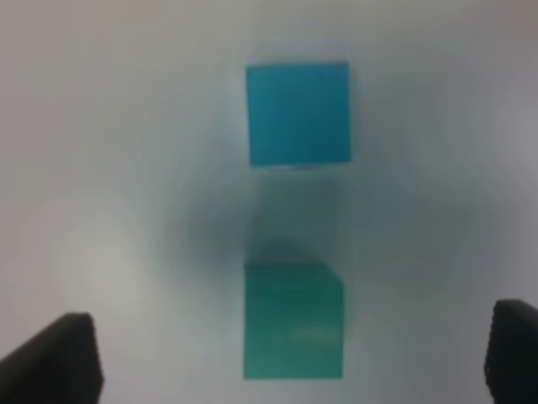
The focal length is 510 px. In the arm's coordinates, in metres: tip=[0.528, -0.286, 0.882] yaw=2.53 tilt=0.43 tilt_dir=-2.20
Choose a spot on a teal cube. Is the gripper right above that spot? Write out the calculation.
Teal cube: at (292, 319)
Going straight down, the gripper lands at: (268, 288)
Gap right in the picture ≈ 0.009 m
Gap up in the picture ≈ -0.011 m
Picture right, in the arm's axes = (cos(yaw), sin(yaw)) = (cos(2.53), sin(2.53)) = (-0.819, 0.574)
Picture up, in the arm's axes = (-sin(yaw), cos(yaw)) = (-0.574, -0.819)
Move = gap right × picture right + gap up × picture up = 0.009 × (-0.819, 0.574) + (-0.011) × (-0.574, -0.819) = (-0.001, 0.014) m
New position = tip + move = (0.528, -0.286) + (-0.001, 0.014) = (0.527, -0.272) m
Distance to move = √((-0.001)² + 0.014²) = 0.014 m
Lined up (within 0.02 m)? 0.014 < 0.02, so yes
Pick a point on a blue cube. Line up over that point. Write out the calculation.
Blue cube: at (298, 114)
Going straight down, the gripper lands at: (268, 288)
Gap right in the picture ≈ 0.010 m
Gap up in the picture ≈ 0.064 m
Picture right, in the arm's axes = (cos(yaw), sin(yaw)) = (cos(2.53), sin(2.53)) = (-0.819, 0.574)
Picture up, in the arm's axes = (-sin(yaw), cos(yaw)) = (-0.574, -0.819)
Move = gap right × picture right + gap up × picture up = 0.010 × (-0.819, 0.574) + 0.064 × (-0.574, -0.819) = (-0.045, -0.047) m
New position = tip + move = (0.528, -0.286) + (-0.045, -0.047) = (0.483, -0.333) m
Distance to move = √((-0.045)² + (-0.047)²) = 0.065 m
Lined up already (within 0.02 m)? 0.065 ≥ 0.02, so no
